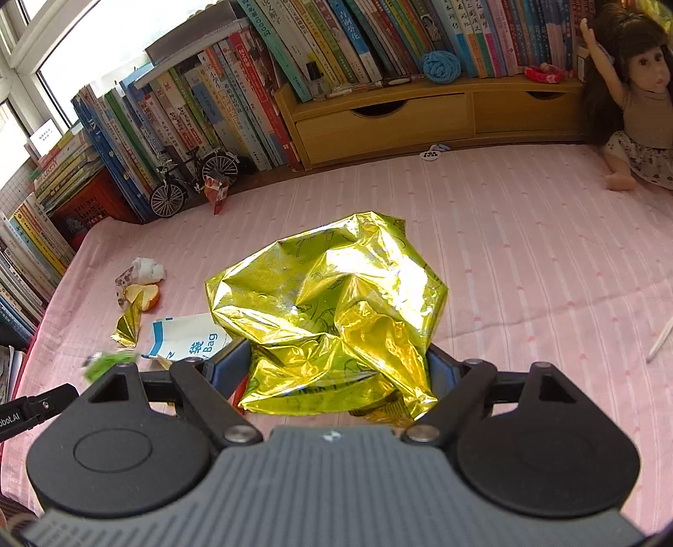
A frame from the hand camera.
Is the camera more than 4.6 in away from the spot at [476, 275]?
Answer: yes
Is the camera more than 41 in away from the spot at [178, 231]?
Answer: no
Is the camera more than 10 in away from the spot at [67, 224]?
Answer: yes
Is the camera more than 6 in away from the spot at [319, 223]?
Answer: yes
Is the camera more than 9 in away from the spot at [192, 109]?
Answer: yes
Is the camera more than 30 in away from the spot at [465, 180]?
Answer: no
